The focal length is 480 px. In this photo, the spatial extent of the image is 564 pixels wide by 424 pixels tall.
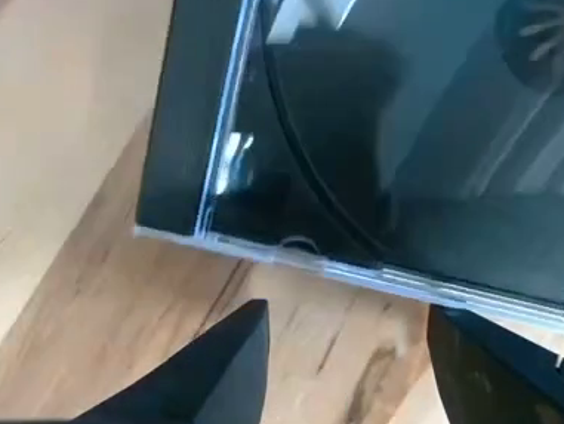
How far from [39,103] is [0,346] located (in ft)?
0.192

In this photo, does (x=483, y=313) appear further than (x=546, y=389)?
Yes

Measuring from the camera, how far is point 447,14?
0.106m

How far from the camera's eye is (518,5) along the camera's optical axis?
0.105 metres

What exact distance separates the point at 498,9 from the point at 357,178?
4.8 cm

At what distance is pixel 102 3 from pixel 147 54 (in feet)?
0.051

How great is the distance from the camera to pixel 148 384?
66mm

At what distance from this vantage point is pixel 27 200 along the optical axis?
0.381ft

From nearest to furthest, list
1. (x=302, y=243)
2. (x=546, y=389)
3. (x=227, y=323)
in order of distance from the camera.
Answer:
(x=546, y=389) → (x=227, y=323) → (x=302, y=243)

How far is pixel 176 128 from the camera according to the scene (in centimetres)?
10.5

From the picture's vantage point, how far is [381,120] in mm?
108

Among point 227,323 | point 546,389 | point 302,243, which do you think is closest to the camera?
point 546,389

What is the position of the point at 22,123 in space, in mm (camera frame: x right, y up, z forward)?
(-61, 21, 116)

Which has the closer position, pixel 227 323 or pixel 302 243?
pixel 227 323

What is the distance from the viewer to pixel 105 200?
0.379ft

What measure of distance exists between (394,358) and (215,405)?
0.060 meters

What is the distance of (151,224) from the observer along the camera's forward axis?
107 mm

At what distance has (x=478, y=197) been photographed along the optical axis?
108mm

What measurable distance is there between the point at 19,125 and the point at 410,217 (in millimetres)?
94

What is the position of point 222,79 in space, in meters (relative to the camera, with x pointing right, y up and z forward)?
(-0.012, 0.028, 0.104)

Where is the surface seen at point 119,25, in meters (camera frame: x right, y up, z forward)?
(-0.038, 0.043, 0.116)

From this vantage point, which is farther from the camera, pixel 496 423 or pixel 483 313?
pixel 483 313

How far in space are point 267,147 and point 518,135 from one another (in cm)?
5.7
